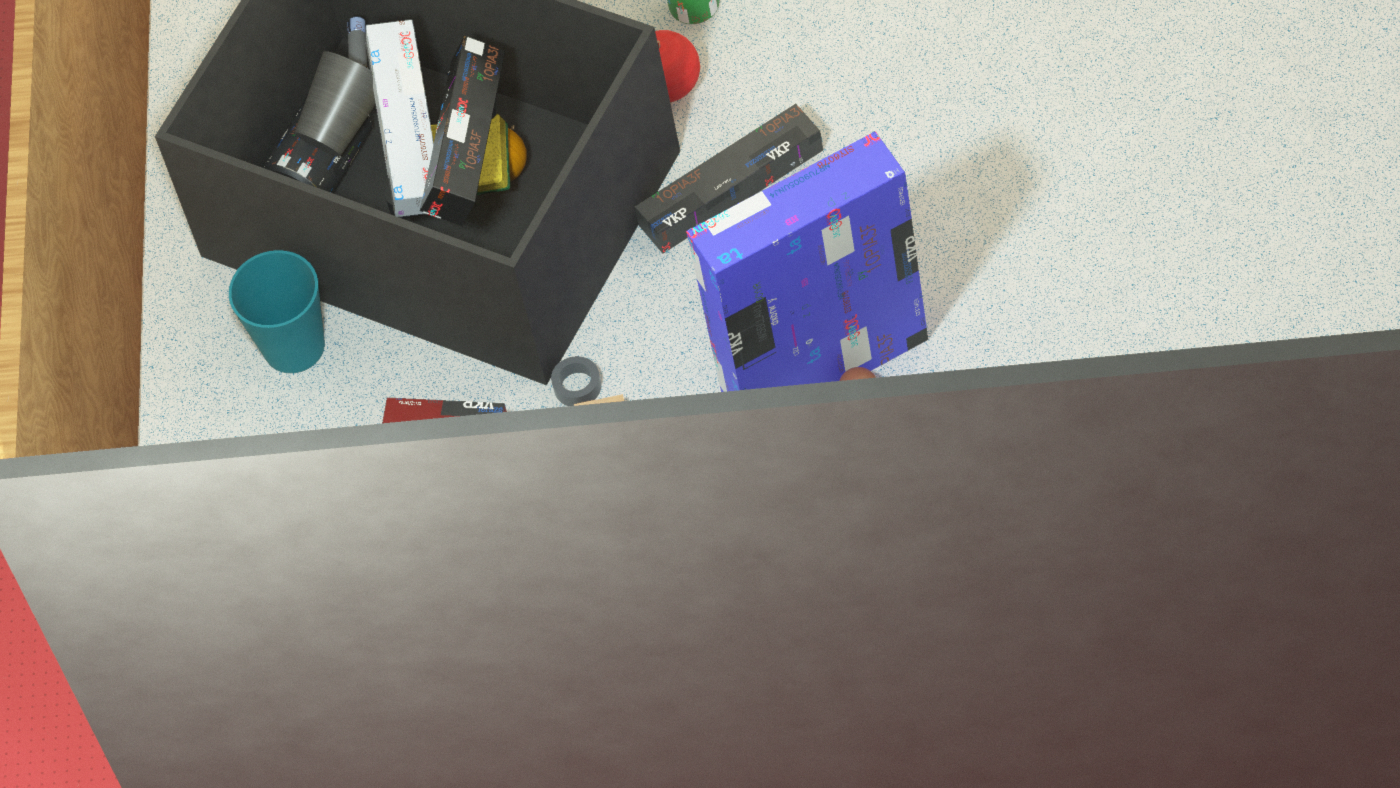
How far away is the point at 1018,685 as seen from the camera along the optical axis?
4301mm

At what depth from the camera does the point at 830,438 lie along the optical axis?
3.898 m

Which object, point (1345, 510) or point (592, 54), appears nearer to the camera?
point (1345, 510)

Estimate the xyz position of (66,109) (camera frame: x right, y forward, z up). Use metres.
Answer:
(-0.659, 4.797, 0.296)

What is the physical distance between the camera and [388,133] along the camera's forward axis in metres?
4.541

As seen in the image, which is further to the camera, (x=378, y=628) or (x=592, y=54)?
(x=592, y=54)

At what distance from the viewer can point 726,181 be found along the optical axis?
15.173 ft

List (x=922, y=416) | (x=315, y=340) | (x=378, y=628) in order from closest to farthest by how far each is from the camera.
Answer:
(x=922, y=416) → (x=378, y=628) → (x=315, y=340)

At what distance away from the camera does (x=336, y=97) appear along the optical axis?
4608 millimetres

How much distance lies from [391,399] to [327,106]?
31.3cm

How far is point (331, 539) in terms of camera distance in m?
4.013

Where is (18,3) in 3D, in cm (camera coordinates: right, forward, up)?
(-69.3, 469.3, 39.7)

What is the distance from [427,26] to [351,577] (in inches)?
32.67

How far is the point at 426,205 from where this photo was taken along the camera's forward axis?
4.465m

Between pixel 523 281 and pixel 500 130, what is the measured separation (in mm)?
260

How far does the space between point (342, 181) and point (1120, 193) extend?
79.4 cm

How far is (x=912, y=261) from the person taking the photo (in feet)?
14.494
